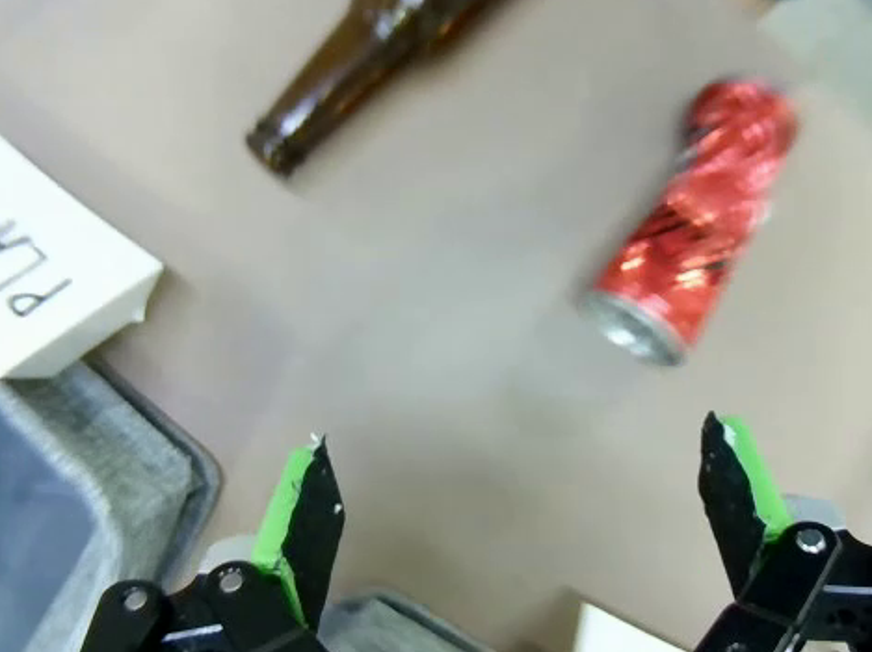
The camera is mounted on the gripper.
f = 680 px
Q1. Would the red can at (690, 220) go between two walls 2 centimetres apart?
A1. No

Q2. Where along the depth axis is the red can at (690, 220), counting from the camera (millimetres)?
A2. ~269 millimetres

